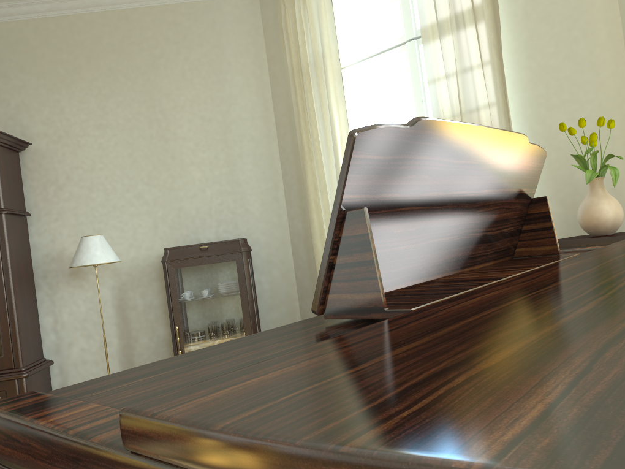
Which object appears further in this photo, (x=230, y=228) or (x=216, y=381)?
(x=230, y=228)

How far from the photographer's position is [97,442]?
356 millimetres

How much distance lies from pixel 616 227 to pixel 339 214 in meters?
2.46

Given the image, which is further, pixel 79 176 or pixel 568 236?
pixel 79 176

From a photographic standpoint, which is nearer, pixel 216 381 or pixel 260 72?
pixel 216 381

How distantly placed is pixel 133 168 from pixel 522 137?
408 cm

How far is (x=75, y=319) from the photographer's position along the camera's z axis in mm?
4612

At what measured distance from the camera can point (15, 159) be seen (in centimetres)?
442

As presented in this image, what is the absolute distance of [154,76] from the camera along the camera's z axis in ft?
15.4

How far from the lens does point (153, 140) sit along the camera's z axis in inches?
184

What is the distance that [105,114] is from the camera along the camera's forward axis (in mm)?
4665

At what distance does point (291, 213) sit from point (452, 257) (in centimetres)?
367

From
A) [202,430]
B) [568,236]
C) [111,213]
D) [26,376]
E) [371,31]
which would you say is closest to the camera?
[202,430]

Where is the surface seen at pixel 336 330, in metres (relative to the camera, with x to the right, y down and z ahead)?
(0.03, 0.12, 0.70)

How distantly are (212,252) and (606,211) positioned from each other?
2.66m

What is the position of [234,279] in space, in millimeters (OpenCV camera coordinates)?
(-595, 341, 4139)

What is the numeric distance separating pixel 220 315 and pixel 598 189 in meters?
2.68

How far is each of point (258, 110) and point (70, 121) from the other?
1609mm

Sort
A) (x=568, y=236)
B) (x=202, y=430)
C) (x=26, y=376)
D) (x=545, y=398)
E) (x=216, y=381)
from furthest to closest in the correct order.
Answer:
(x=26, y=376)
(x=568, y=236)
(x=216, y=381)
(x=202, y=430)
(x=545, y=398)

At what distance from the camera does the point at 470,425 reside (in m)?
0.23

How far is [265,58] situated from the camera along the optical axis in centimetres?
474

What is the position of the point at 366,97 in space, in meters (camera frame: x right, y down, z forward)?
(0.44, -1.12, 4.46)

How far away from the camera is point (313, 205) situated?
4.23 metres
